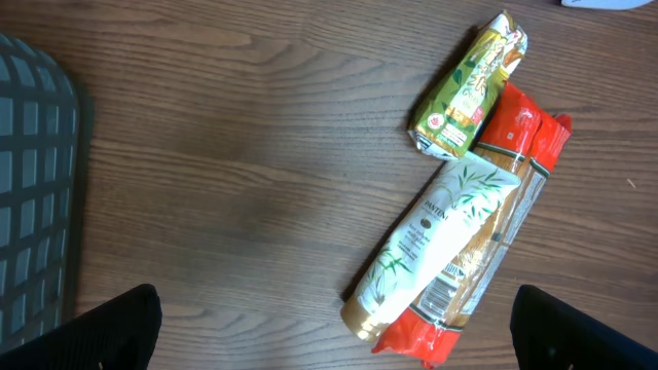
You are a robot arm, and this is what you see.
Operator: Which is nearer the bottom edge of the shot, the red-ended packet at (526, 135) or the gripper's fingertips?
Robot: the gripper's fingertips
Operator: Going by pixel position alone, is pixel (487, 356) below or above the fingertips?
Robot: below
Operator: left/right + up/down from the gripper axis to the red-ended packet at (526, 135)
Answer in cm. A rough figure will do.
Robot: right 18, down 2
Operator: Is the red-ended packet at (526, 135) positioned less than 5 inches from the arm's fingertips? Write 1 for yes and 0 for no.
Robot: 0
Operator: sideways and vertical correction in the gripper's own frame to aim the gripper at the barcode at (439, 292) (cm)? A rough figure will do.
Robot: right 11, down 17
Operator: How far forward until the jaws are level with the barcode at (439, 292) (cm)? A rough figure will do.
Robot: 18
